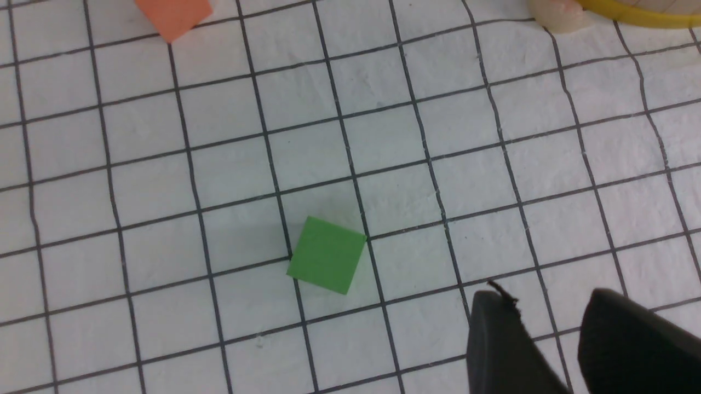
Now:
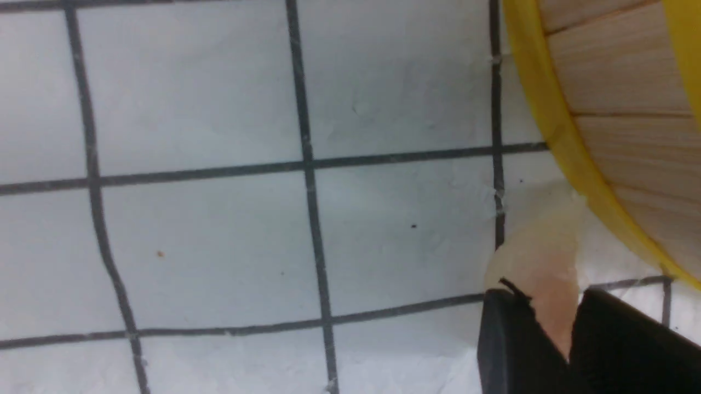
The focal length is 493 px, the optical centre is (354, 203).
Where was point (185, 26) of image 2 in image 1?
out of view
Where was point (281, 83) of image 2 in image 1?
out of view
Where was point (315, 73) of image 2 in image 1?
out of view
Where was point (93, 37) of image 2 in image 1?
out of view
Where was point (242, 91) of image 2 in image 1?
out of view
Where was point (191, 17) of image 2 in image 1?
out of view
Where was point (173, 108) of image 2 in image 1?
out of view
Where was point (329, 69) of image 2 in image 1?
out of view
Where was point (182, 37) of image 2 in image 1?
out of view
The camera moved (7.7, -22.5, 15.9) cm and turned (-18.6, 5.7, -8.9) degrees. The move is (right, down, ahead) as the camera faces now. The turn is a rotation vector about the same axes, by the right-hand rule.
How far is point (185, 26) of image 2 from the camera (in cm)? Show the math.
Same point in image 1: out of view, so can't triangulate
Estimated depth ≈ 11.3 cm
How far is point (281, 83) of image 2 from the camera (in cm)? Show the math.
Same point in image 1: out of view, so can't triangulate
Estimated depth ≈ 11.8 cm
